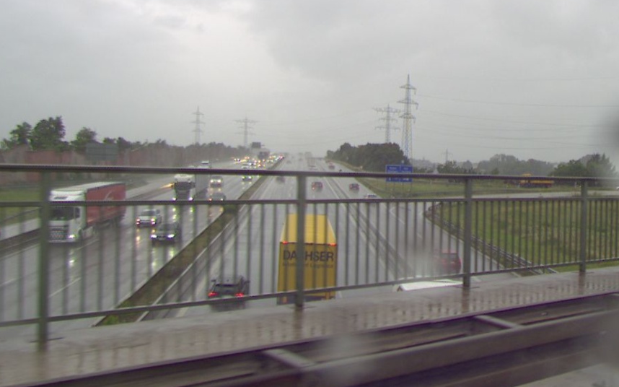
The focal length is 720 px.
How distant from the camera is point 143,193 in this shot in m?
6.34

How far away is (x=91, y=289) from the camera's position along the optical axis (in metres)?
6.22

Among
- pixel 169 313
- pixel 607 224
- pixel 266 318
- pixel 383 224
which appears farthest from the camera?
pixel 169 313

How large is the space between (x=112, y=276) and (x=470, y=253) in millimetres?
4185

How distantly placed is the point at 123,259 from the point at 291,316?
26010 mm

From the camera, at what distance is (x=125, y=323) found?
1136 inches

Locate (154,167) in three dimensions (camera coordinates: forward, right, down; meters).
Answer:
(6.35, -1.29, -0.22)

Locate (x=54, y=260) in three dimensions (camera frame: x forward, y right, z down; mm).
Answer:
(5951, -1959, 501)

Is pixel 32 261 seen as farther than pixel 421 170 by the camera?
No

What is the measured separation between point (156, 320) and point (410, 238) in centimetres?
2634

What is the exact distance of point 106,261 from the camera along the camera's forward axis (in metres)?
6.21

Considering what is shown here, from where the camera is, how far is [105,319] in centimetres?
2824

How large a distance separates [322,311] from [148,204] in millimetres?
25495

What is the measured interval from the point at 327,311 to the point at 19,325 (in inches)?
528

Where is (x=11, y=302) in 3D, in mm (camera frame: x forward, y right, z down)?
(5832, -2230, 789)

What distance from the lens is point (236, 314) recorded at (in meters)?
33.5

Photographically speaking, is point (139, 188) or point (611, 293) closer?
point (139, 188)

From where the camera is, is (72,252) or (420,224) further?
(420,224)

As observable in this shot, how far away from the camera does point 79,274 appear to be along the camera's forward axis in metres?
6.05

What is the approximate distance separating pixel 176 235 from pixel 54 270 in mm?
992

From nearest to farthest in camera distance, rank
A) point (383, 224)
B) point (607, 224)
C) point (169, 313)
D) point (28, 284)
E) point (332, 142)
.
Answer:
1. point (28, 284)
2. point (383, 224)
3. point (607, 224)
4. point (332, 142)
5. point (169, 313)

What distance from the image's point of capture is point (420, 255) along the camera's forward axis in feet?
26.4

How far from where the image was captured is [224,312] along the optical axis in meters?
31.9
